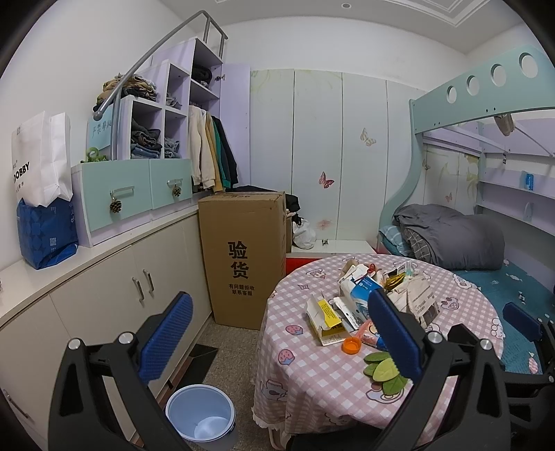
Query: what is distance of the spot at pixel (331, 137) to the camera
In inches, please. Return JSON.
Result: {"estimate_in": 61.2}
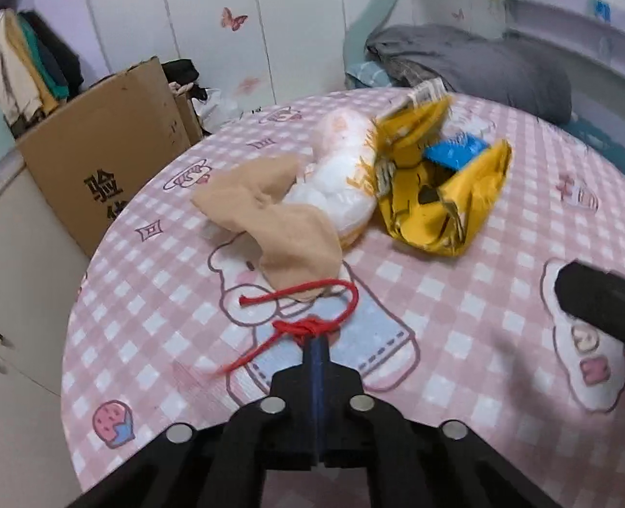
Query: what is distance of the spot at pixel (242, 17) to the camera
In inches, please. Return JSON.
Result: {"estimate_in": 39.7}
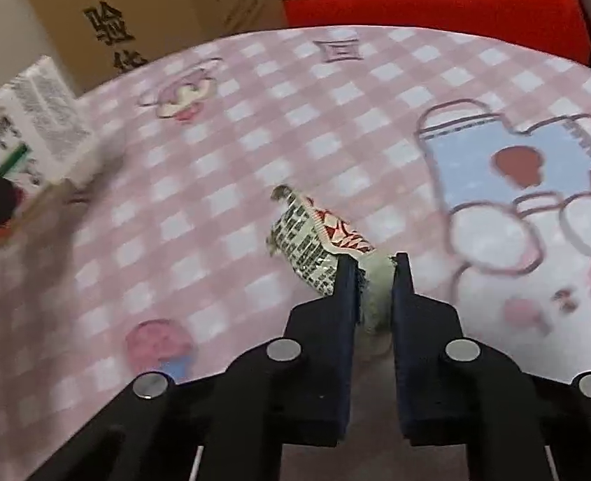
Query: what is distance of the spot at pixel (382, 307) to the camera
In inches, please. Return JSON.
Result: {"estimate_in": 4.8}
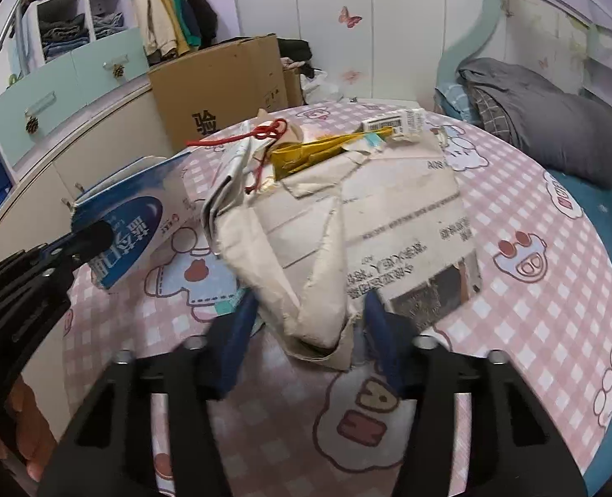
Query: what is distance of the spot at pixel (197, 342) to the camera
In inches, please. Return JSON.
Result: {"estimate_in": 3.1}
